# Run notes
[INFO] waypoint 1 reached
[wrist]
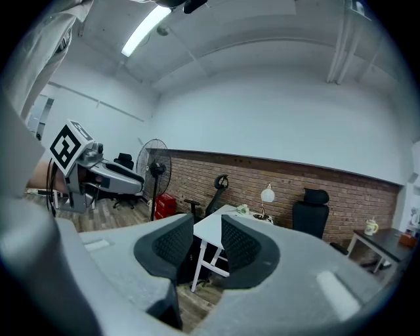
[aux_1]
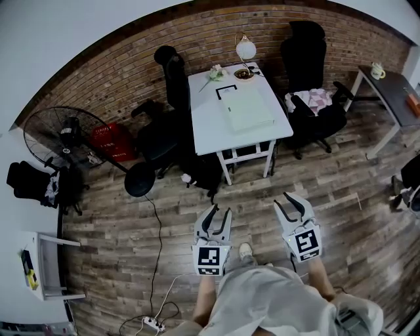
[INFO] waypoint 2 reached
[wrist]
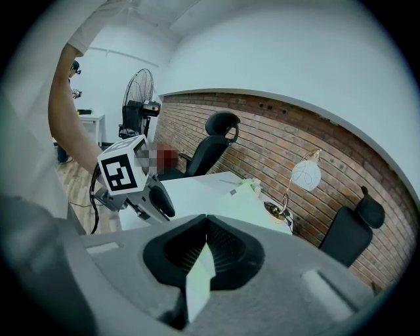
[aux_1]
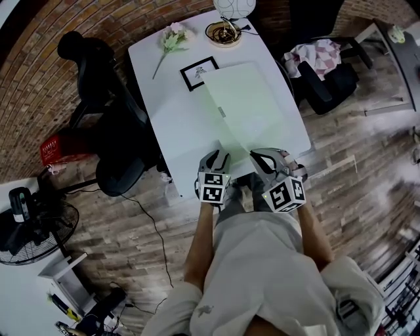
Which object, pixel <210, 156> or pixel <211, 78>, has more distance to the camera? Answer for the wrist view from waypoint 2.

Pixel <211, 78> sits farther back.

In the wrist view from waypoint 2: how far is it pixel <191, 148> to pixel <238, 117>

About 0.69 meters apart.

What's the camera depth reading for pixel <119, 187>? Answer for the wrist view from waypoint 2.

The camera is 0.12 meters from pixel <119, 187>.

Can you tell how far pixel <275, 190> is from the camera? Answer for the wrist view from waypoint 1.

About 1.03 meters from the camera.

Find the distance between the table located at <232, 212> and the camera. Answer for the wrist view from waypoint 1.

The table located at <232, 212> sits about 1.01 meters away.

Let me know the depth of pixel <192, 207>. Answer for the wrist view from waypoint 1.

That's 1.40 meters.

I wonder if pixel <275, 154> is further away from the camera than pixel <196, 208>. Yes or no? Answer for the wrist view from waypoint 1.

no

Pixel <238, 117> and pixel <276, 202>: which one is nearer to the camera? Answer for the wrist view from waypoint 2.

Pretty sure it's pixel <276, 202>.

